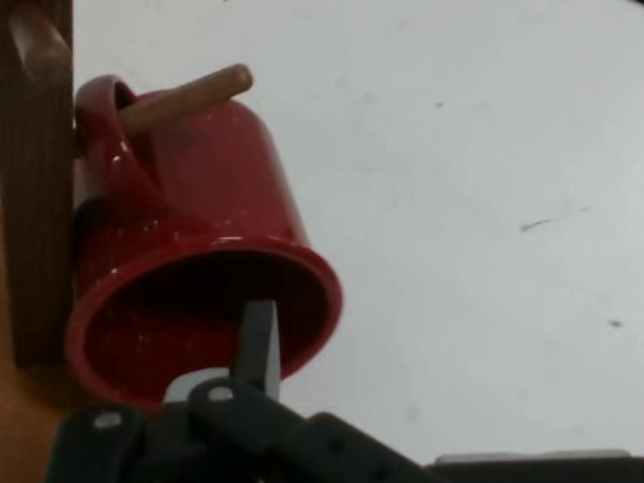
From where the camera is, is the surface at (621, 76) the more distant one compared to the wooden mug tree at pixel (20, 90)? Yes.
What's nearer the camera in this picture, the surface at (543, 127) or the red mug at pixel (196, 233)? Reply in plain English. the red mug at pixel (196, 233)
How much is the distance from the surface at (621, 76) to the wooden mug tree at pixel (20, 90)? Report lengths in centimeters. Reply in plain English. I'd say 46.0 centimeters.
Camera distance of the surface at (396, 223)? Report lengths in centimeters. Reply in plain English. Somewhere near 46.8 centimeters.
